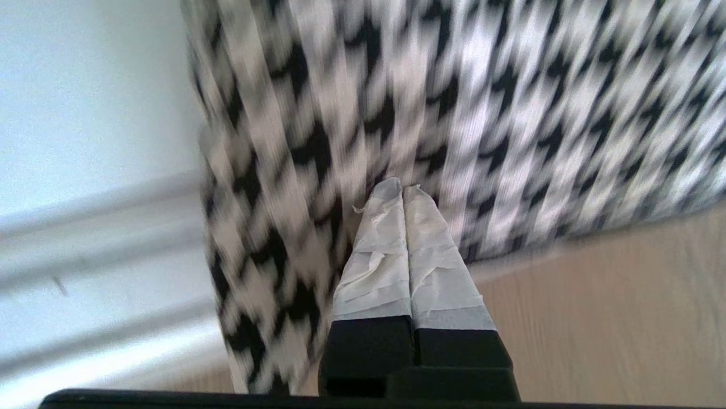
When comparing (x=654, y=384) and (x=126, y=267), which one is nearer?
(x=126, y=267)

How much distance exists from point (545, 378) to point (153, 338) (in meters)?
0.347

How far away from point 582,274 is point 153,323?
1.293ft

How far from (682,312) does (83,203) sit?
0.564m

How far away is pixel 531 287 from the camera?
37.3 centimetres

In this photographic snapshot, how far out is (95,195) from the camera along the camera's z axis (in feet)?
0.799

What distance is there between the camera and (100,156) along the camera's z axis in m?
0.244

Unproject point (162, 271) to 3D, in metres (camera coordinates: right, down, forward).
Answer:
(-0.135, 0.042, 0.247)

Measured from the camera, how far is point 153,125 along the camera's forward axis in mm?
252

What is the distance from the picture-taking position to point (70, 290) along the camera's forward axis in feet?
0.767

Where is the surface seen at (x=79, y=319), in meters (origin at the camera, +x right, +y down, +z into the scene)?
(-0.181, 0.070, 0.233)

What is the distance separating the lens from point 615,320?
1.257 ft

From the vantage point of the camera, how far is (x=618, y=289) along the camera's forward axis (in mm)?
389

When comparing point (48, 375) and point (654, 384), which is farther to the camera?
point (654, 384)

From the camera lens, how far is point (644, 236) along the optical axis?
1.322 ft

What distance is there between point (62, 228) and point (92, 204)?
2.3 centimetres

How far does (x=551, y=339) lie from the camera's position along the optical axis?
368 mm

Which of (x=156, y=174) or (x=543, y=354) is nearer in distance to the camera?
(x=156, y=174)

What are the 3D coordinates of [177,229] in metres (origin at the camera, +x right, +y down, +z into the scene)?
(-0.128, 0.014, 0.253)

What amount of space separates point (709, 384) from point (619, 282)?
0.142m

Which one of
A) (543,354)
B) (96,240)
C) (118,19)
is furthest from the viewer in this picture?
(543,354)

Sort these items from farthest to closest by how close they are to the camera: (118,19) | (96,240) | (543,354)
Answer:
1. (543,354)
2. (96,240)
3. (118,19)

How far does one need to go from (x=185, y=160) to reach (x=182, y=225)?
0.045m
